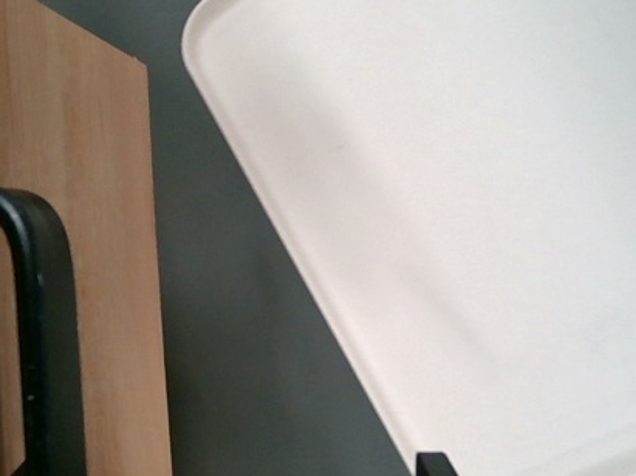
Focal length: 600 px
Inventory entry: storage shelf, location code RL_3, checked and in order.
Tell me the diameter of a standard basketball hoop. A standard basketball hoop is 18 inches (about 46 cm) in diameter.
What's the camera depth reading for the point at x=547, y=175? 35.1 cm
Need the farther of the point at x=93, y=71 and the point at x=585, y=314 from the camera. The point at x=585, y=314
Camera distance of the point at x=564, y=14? 35.0 cm
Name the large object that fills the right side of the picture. a white tray
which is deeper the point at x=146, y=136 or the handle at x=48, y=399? The point at x=146, y=136
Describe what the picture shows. A large white tray with a rounded corner lies on a dark grey surface, beside a wooden object with a curved black bar over it at the left.
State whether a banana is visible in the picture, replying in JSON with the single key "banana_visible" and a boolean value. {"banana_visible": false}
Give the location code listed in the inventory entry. RL_3
